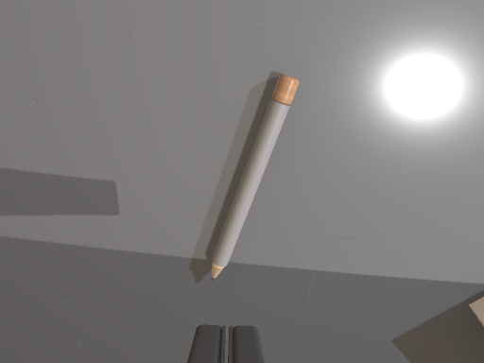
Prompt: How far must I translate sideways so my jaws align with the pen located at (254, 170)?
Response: 1.4 centimetres to the right

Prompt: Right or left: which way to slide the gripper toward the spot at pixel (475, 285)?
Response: right

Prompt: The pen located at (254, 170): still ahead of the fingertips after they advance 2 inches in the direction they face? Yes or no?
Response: yes

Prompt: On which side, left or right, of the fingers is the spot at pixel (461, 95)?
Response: right

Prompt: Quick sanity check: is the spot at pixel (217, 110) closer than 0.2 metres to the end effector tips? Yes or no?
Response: yes

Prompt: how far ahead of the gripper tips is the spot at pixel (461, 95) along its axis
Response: approximately 10.8 centimetres

